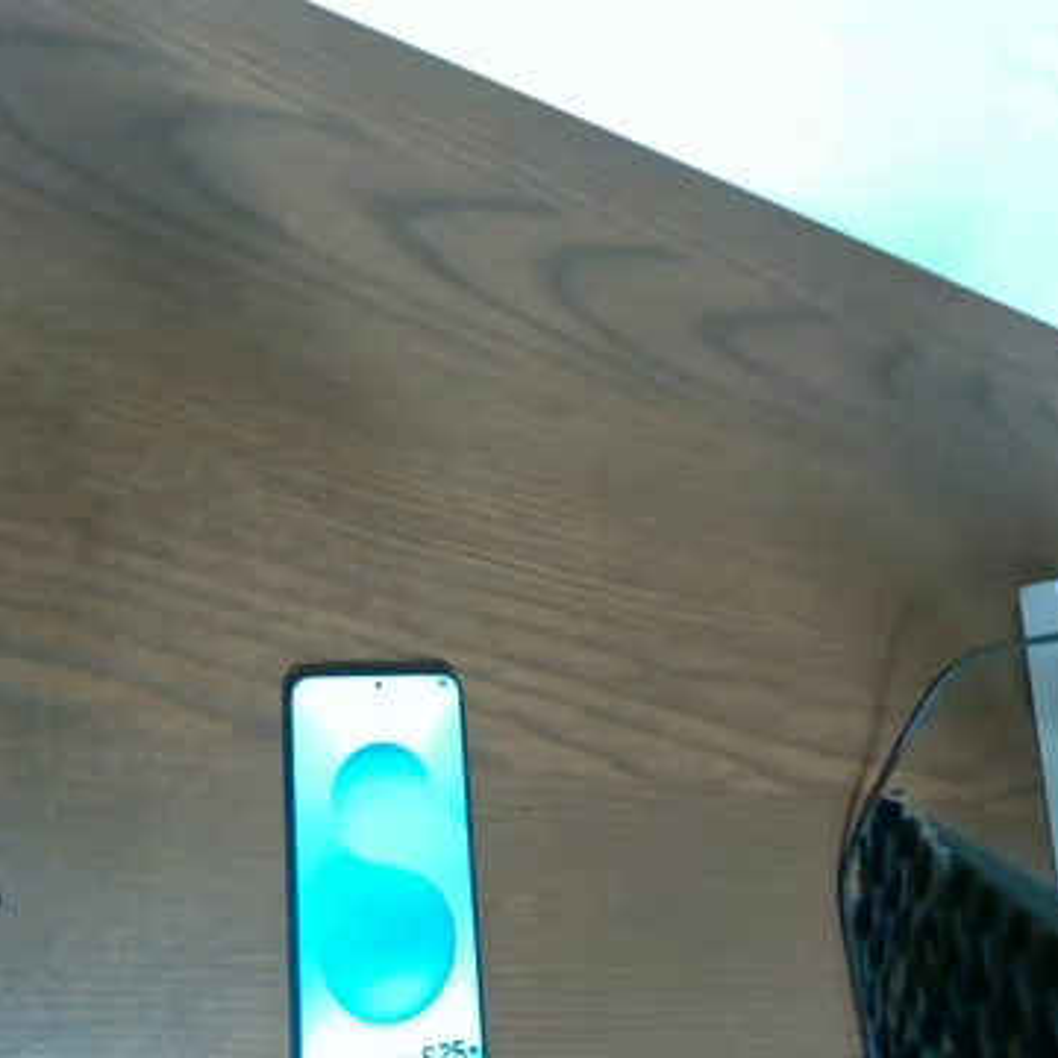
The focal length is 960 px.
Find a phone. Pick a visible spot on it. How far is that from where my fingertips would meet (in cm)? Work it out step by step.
Where the fingertips would meet: pixel (418, 868), depth ≈ 9.5 cm
Phone: pixel (377, 780), depth ≈ 36.9 cm
Ahead = object depth - fingertip depth = 36.9 - 9.5 = 27.4 cm
Right of the fingertips ≈ -1.9 cm
Down from the fingertips ≈ 6.3 cm
Total distance = sqrt(ahead^2 + right^2 + down^2) = sqrt(27.4^2 + (-1.9)^2 + 6.3^2) = 28.2 cm
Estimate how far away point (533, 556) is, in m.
0.44
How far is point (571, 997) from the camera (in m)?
0.39
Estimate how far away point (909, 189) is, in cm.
56.5
